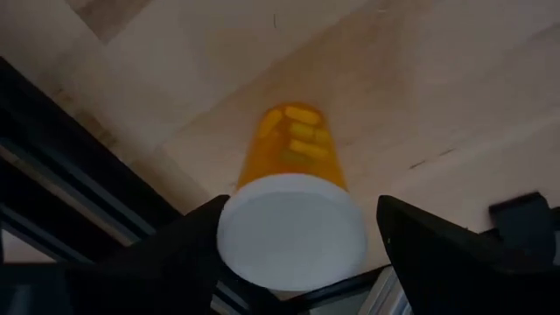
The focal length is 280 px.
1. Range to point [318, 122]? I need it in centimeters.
12.4 centimeters.
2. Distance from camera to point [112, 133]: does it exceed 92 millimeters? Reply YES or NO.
YES.
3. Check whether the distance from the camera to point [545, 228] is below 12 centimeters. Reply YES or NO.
NO.
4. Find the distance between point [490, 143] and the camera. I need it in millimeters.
137 millimeters.
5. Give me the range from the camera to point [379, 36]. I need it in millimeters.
112 millimeters.
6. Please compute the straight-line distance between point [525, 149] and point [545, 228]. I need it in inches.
2.1 inches.
